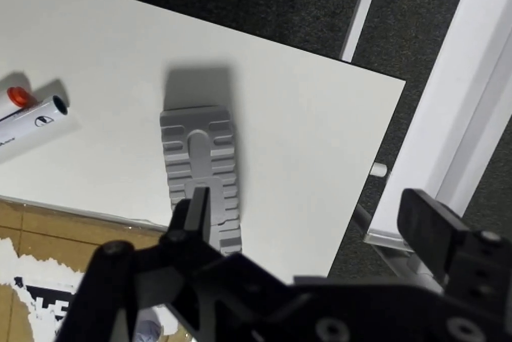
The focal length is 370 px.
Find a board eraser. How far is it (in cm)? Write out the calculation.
Pixel: (198, 140)
Endpoints: (168, 185), (236, 178)
Size in the image = sqrt((236 - 168)**2 + (185 - 178)**2) = 68 px
Real size ~ 5.1 cm
Distance from the camera = focal length * real size / size in the image = 370 * 5.1 / 68 = 27.7 cm
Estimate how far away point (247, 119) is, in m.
0.314
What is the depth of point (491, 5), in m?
0.361
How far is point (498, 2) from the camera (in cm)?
36.1
